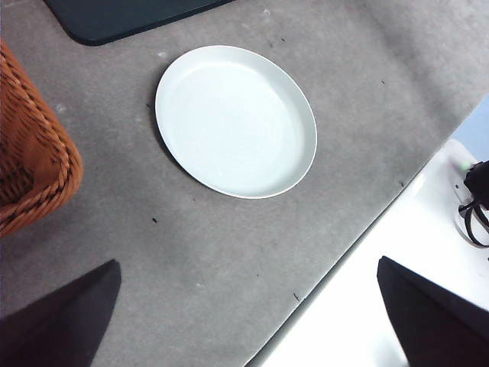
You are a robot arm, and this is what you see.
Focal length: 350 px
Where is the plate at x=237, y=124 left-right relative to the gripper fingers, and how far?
left: 1.6cm
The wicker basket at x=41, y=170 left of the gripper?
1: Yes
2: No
1
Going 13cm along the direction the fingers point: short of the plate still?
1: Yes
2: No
1
